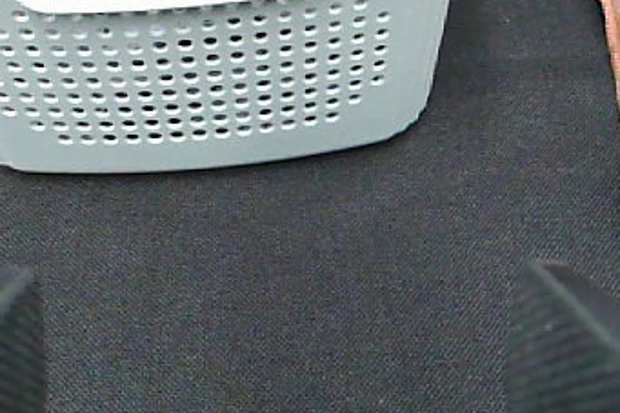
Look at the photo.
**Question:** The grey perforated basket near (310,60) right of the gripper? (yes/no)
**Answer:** yes

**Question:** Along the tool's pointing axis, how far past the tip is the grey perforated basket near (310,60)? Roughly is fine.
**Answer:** 10 in

